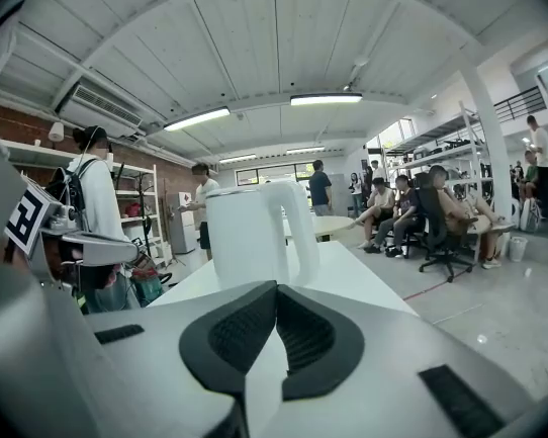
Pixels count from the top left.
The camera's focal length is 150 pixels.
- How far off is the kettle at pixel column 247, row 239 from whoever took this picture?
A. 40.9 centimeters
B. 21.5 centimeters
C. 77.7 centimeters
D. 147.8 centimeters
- B
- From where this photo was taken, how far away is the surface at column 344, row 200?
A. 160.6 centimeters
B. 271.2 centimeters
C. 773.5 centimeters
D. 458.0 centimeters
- D
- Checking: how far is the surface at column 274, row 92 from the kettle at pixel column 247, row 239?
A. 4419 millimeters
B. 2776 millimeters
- B
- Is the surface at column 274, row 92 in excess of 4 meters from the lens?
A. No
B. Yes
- A
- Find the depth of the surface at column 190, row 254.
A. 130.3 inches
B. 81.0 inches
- A
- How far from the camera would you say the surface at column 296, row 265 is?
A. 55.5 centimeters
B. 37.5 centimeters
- A
